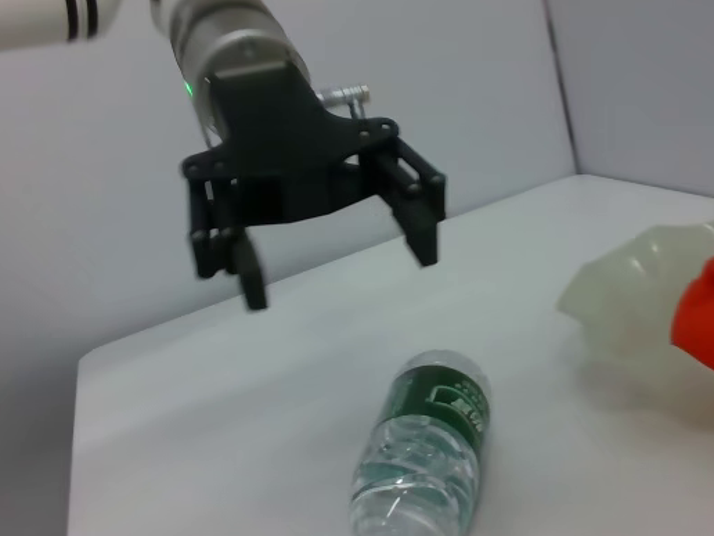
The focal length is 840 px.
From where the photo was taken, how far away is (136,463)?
61.0 centimetres

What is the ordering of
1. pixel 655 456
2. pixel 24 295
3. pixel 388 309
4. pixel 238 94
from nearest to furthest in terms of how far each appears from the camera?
pixel 238 94 < pixel 655 456 < pixel 388 309 < pixel 24 295

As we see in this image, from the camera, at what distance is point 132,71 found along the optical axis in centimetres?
85.5

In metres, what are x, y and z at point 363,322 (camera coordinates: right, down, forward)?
(0.006, 0.048, 0.745)

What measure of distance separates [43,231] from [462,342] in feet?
1.546

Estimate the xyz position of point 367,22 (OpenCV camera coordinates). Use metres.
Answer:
(0.011, -0.264, 0.904)

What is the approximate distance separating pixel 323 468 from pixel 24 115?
517 millimetres

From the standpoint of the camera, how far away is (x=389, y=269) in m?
0.866

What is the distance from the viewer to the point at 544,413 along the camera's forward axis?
512 mm

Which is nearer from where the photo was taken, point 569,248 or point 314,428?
point 314,428

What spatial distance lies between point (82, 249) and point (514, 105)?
50.8cm

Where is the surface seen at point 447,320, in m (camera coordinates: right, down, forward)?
(0.075, 0.044, 0.694)

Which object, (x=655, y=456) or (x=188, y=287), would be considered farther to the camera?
(x=188, y=287)

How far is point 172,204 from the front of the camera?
0.900 m

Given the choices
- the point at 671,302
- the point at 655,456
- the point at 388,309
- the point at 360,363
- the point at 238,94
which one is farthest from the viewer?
the point at 388,309

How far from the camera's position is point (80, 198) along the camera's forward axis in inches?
34.40

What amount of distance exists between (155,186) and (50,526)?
400 mm

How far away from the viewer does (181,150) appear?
0.889m

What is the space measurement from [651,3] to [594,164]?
0.235 m

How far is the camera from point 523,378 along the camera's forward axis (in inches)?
22.12

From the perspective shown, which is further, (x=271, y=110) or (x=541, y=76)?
(x=541, y=76)

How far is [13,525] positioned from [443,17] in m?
0.731

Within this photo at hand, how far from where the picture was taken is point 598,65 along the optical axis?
2.959 feet
